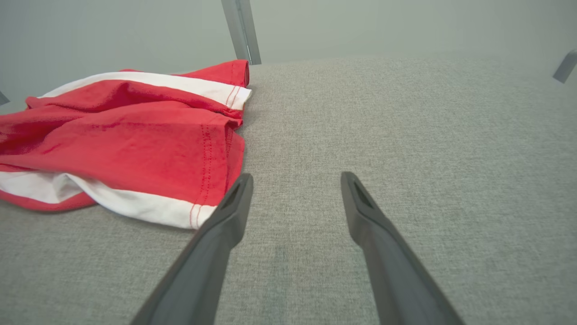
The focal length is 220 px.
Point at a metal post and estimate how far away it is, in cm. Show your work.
Pixel: (240, 29)
Edges: (230, 34), (254, 29)
Size in the image = √((254 - 230)² + (34 - 29)²) = 25 px
True size ≈ 7.4 cm
Depth = focal length · true size / size in the image = 220 · 7.4 / 25 = 65.1 cm
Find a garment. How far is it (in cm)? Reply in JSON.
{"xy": [135, 144], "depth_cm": 18.4}
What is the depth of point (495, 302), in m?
0.11
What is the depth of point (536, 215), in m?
0.14
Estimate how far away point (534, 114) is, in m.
0.21
